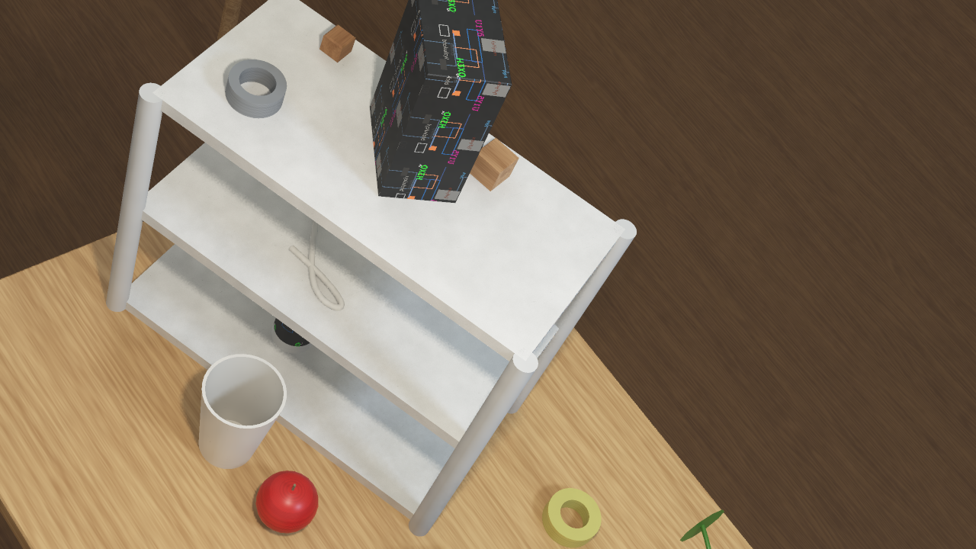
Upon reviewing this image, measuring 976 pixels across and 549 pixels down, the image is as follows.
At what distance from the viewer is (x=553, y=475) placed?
1.468 m

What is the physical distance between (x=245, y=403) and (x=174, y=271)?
0.182m

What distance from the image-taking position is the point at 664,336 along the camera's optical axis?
251.0cm

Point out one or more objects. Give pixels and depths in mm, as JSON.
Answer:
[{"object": "box", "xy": [438, 97], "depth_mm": 1076}]

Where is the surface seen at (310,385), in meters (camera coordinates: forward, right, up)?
(1.423, -0.183, -0.115)

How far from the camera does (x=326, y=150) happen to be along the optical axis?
1.186 meters

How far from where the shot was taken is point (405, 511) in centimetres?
138.2

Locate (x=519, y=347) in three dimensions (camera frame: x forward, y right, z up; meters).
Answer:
(1.132, 0.026, -0.060)

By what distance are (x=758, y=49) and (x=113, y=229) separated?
150.1 centimetres

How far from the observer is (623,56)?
2898 mm

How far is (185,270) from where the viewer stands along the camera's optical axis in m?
1.455

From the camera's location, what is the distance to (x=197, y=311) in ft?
4.696

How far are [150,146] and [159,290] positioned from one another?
0.864ft

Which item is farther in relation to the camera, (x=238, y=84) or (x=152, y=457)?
(x=152, y=457)

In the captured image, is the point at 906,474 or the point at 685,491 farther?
the point at 906,474

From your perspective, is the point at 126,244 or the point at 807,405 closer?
the point at 126,244

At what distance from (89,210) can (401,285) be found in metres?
1.122

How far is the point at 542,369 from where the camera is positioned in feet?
4.661
